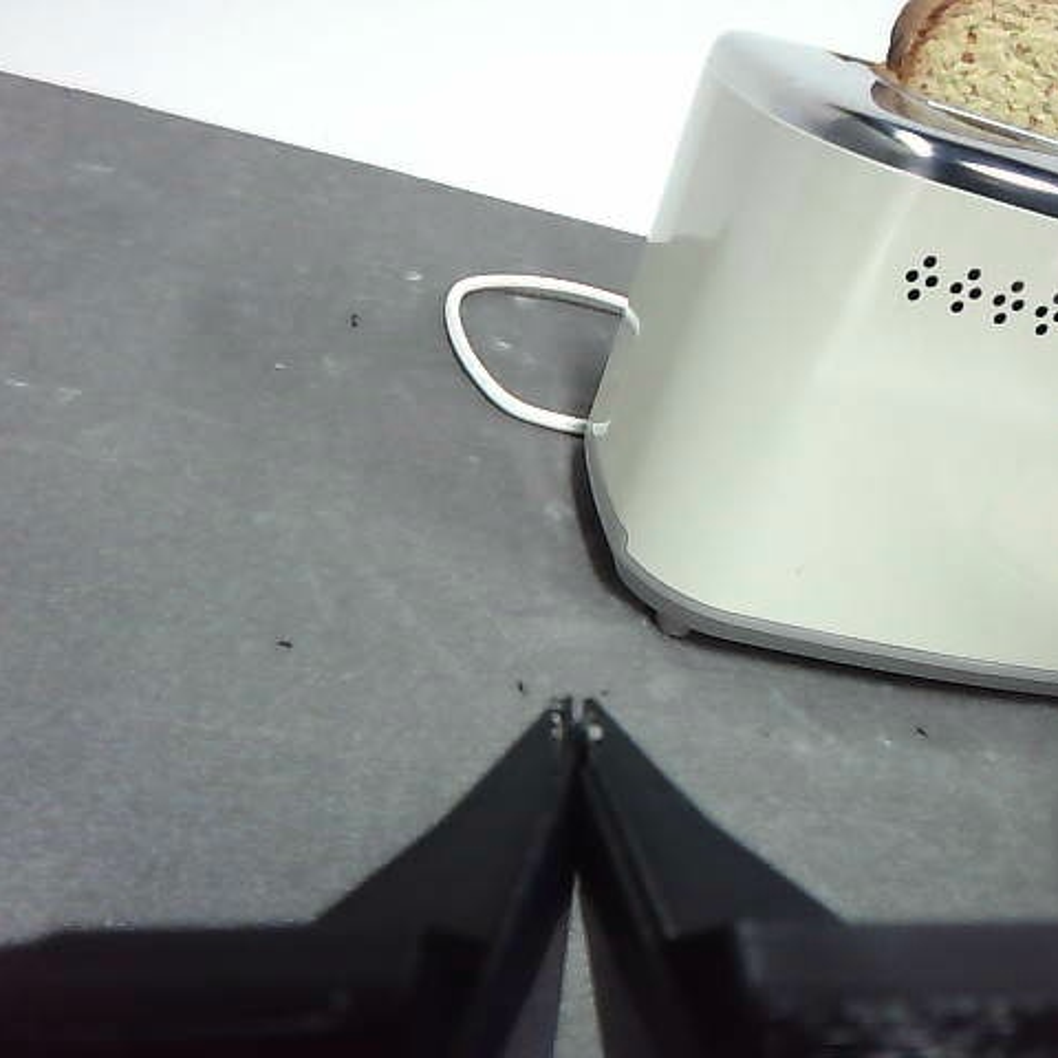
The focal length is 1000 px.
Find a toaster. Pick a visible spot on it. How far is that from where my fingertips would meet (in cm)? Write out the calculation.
Where the fingertips would meet: at (573, 732), depth ≈ 13.3 cm
Toaster: at (911, 397), depth ≈ 29.6 cm
Ahead = object depth − fingertip depth = 29.6 − 13.3 = 16.3 cm
Right of the fingertips ≈ 9.9 cm
Down from the fingertips ≈ -6.6 cm
Distance = √(ahead² + right² + down²) = √(16.3² + 9.9² + (-6.6)²) = 20.2 cm
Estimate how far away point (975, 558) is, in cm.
33.2
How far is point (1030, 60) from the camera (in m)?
0.344
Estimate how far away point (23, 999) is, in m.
0.052
